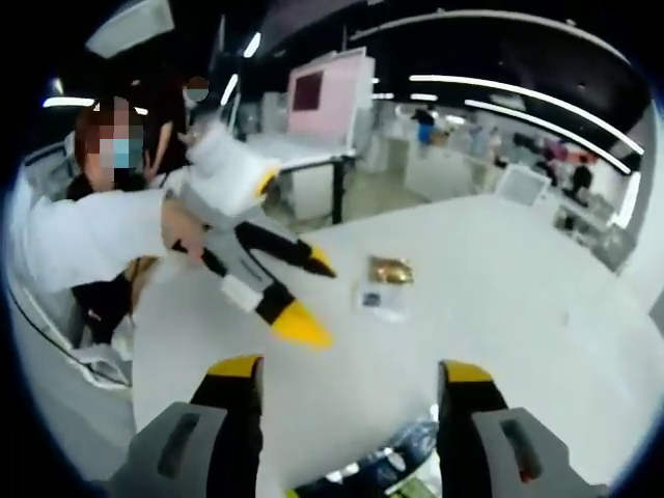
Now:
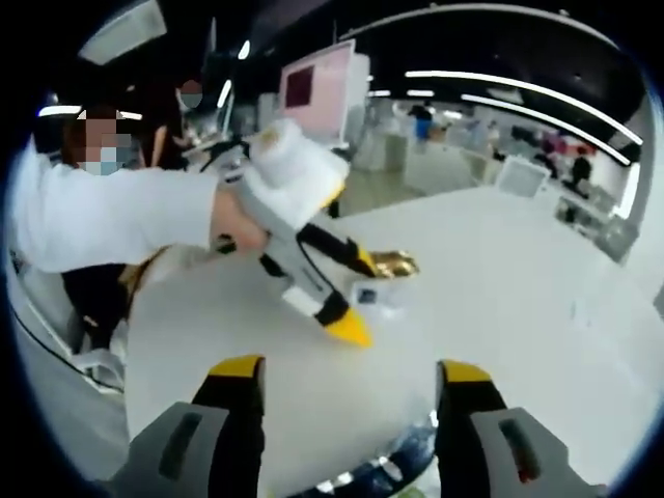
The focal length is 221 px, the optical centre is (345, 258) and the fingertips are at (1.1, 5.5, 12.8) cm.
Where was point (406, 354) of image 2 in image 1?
[407, 354]
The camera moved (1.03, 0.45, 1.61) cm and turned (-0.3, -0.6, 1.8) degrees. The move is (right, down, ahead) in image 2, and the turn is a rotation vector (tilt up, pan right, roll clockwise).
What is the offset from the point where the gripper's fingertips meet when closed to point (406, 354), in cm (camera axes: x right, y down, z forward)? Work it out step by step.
Match in image 1: (407, 354)
Lens distortion: small
With the camera's turn undone = (407, 354) rotated by (0.3, 0.6, -1.8) degrees = (412, 351)
Parallax in x = 412 - 406 = 6 px, too small to triangulate
Estimated depth ≈ 19.6 cm
Right of the camera ≈ 5.9 cm
Down from the camera ≈ 9.4 cm
From the fingertips = (right, down, depth) - fingertips = (5.9, 9.4, 19.6) - (1.1, 5.5, 12.8) = (4.8, 3.9, 6.8) cm
Between the fingers? no
